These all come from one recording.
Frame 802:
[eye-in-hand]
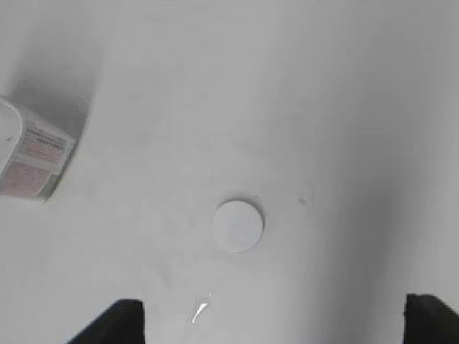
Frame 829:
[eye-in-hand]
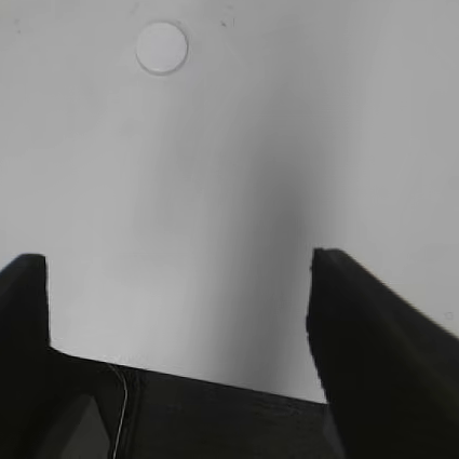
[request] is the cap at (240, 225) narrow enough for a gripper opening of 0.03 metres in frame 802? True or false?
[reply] false
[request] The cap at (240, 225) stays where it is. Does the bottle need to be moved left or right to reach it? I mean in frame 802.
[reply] right
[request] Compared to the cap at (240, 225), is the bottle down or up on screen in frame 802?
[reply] up
